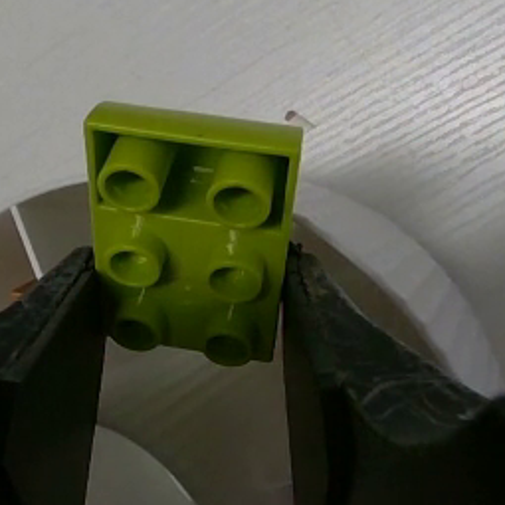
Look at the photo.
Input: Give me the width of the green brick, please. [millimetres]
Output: Roughly 32 mm
